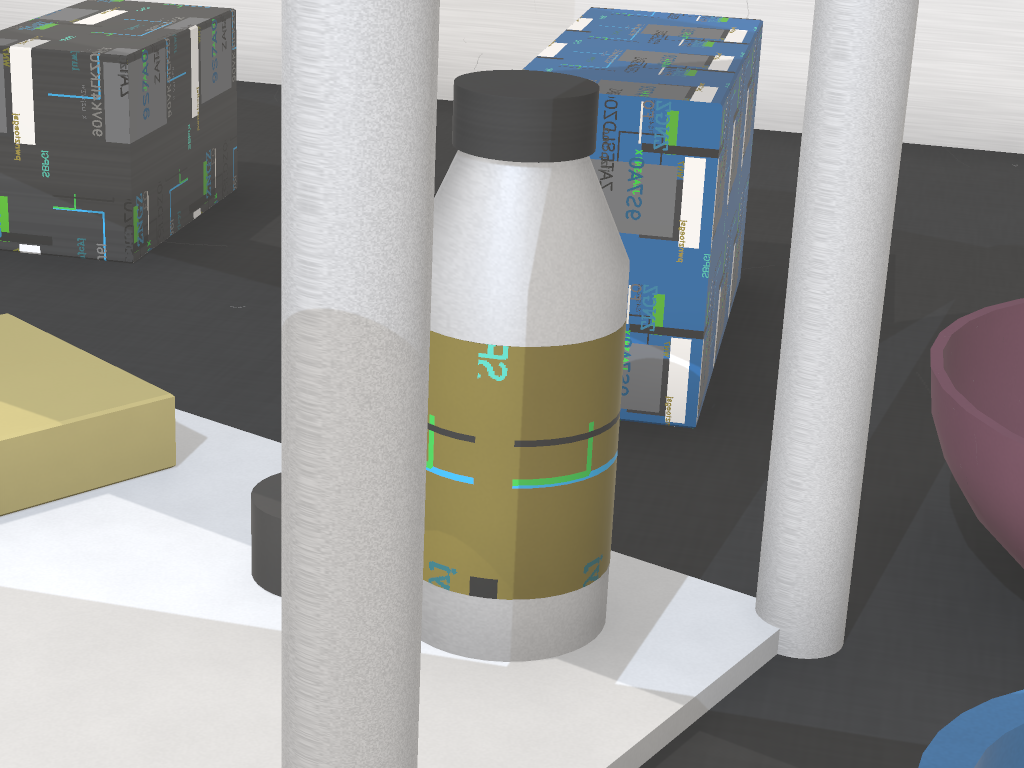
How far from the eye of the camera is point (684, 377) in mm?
547

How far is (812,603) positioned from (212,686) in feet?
0.44

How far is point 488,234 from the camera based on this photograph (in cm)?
37.3

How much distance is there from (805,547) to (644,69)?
0.20 metres

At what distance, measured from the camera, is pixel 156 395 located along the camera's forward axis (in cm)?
48.3

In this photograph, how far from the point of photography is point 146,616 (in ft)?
1.35

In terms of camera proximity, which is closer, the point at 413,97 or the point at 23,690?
the point at 413,97

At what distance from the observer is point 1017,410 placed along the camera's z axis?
0.49 meters

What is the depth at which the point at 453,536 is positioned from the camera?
0.39 meters

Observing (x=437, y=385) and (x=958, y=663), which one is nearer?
(x=437, y=385)

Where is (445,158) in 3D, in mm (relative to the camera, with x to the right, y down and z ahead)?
(-31, -106, 865)

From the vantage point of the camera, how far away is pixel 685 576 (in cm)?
44.3

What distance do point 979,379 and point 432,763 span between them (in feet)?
0.66

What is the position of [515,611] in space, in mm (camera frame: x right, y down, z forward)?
(1, 49, 396)

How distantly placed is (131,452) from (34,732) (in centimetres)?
12.6

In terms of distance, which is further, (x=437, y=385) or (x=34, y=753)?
(x=437, y=385)

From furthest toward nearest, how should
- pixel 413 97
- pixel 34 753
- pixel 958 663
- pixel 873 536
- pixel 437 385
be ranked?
1. pixel 873 536
2. pixel 958 663
3. pixel 437 385
4. pixel 34 753
5. pixel 413 97

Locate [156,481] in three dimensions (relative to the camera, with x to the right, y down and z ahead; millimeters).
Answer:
(-93, 25, 483)

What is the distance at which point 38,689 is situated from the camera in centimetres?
38.1

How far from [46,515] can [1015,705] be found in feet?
0.83

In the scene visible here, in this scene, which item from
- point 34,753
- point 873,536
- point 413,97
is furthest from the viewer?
point 873,536

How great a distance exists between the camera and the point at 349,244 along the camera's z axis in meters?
0.25

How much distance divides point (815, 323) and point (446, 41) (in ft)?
2.03
